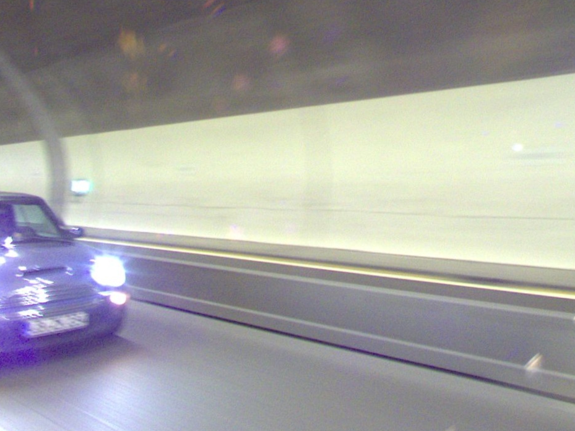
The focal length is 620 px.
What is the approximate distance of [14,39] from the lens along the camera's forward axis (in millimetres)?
19438

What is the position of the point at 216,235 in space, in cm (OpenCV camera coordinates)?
(-173, 47, 1565)

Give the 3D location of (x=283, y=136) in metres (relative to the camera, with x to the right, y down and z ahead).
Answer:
(-0.08, -1.74, 13.91)

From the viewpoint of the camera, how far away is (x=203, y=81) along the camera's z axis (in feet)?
49.7

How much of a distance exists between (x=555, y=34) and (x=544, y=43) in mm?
210

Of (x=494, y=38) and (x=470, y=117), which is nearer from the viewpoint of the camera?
(x=494, y=38)

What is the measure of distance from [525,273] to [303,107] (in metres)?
6.36

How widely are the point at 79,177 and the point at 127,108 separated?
460 cm

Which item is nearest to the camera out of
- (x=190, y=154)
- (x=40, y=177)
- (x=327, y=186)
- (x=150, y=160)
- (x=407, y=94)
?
(x=407, y=94)

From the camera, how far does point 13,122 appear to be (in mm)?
24103

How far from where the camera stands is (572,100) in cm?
900

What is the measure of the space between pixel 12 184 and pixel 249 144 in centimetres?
1500

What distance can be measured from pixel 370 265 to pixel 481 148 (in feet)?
8.99

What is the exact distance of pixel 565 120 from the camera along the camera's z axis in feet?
30.0

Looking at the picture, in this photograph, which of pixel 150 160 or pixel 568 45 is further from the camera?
pixel 150 160

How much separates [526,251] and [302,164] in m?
5.56

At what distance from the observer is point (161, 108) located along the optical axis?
55.6 feet

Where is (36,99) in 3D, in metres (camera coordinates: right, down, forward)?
(-8.36, -3.84, 21.63)

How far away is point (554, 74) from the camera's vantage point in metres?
9.02

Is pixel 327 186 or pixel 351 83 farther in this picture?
pixel 327 186

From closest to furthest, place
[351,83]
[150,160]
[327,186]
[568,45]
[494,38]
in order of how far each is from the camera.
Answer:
[568,45] → [494,38] → [351,83] → [327,186] → [150,160]

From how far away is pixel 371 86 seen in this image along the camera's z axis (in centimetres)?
1164

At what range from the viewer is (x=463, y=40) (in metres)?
9.87
